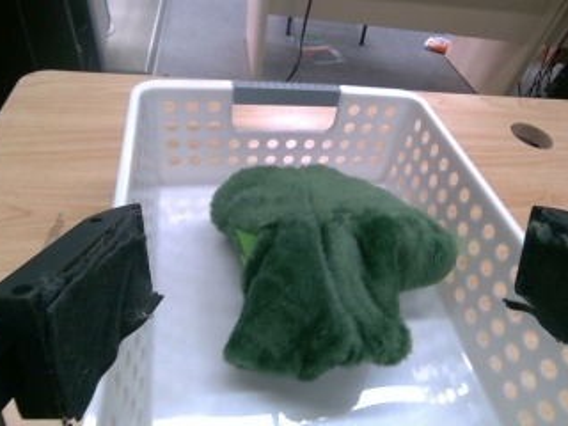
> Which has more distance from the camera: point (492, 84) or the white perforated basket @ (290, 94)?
point (492, 84)
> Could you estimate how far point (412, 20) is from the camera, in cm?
145.4
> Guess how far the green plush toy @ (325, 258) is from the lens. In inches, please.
7.7
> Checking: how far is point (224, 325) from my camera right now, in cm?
23.4
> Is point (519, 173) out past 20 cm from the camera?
yep
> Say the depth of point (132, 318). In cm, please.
8.4
